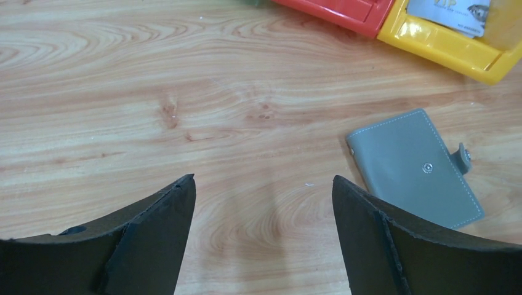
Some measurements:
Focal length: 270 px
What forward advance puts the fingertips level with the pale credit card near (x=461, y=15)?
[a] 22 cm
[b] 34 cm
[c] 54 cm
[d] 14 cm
a
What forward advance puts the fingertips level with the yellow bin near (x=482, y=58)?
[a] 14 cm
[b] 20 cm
a
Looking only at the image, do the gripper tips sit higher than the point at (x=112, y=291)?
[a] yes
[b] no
a
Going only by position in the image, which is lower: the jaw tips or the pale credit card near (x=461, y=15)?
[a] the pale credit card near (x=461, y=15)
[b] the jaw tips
b
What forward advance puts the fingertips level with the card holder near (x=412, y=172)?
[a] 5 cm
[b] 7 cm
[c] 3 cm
a
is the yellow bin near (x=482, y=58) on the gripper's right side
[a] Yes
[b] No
a
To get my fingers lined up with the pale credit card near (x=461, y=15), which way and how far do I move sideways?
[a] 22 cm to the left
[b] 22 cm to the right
b
